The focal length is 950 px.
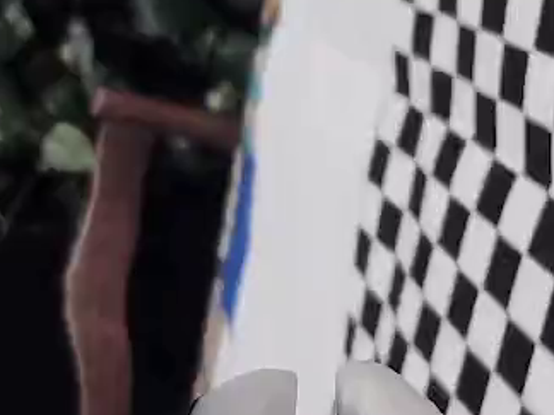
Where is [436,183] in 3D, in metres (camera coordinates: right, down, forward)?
(0.059, -0.009, 0.346)

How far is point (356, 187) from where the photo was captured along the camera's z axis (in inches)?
16.76

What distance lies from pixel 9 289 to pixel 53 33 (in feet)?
1.011

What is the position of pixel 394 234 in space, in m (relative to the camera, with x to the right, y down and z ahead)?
(0.047, 0.011, 0.379)

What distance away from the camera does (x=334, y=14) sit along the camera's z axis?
1.561 feet

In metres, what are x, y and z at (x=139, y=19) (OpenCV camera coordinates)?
(-0.150, -0.206, 1.004)

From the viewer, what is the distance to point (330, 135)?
1.525ft

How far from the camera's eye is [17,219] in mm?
1052

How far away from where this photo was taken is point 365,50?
1.414ft

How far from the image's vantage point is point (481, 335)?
0.300 m

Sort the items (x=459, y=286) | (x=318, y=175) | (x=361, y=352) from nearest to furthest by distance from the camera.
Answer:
(x=459, y=286), (x=361, y=352), (x=318, y=175)

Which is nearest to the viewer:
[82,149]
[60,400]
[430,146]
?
[430,146]

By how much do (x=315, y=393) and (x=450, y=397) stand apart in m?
0.142

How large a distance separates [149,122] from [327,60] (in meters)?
0.384

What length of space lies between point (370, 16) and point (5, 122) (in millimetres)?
644

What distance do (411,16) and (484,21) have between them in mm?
71

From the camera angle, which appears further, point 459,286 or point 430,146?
point 430,146

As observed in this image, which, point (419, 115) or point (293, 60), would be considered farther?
point (293, 60)

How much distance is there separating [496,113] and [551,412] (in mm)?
105

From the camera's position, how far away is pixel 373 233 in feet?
1.318

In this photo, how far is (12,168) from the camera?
1.038m

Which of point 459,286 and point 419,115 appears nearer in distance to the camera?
point 459,286

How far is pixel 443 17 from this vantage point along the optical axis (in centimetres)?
34.9
